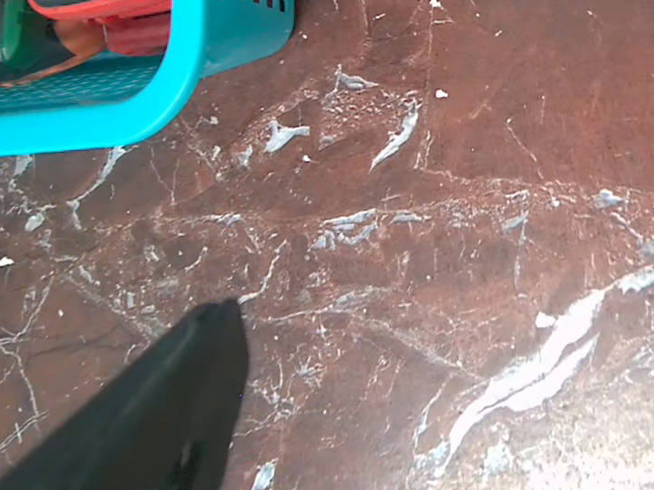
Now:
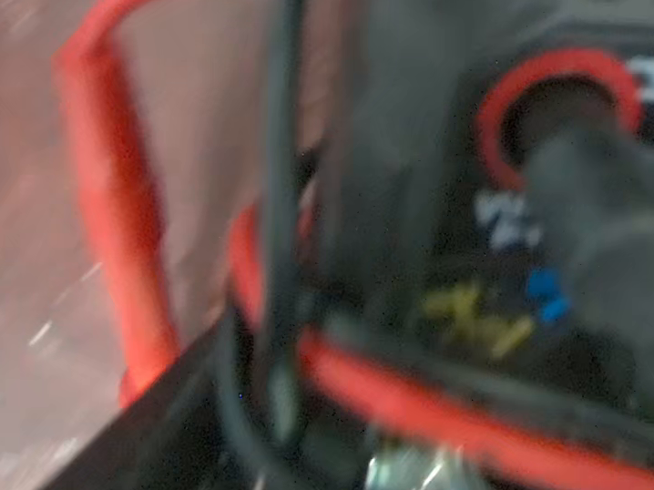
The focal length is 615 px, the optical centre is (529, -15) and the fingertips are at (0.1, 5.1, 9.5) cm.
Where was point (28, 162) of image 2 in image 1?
[536, 42]
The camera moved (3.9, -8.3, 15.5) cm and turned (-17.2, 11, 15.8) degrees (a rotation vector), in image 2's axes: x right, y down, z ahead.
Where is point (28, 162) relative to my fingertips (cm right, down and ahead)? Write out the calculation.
Match in image 1: (536, 42)
Lens distortion: small
Without the rotation = (536, 42) rotated by (17.2, -11, -15.8) degrees = (406, -131)
Parallax in x = 406 - 28 = 378 px
Pixels from centre = 406 - 529 = -123 px
Depth = (focal length · move right - pixels from centre · move ahead) / parallax = (615 · 3.9 - (-123) · 15.5) / 378 = (2398.5 - (-1906.5)) / 378 = 4305 / 378 = 11.4 cm
Right of the camera ≈ -9.3 cm
Down from the camera ≈ 3.1 cm
From the fingertips = (right, down, depth) - fingertips = (-9.3, 3.1, 11.4) - (0.1, 5.1, 9.5) = (-9.4, -2.0, 1.9) cm
Would the fingertips close on that exact spot? no
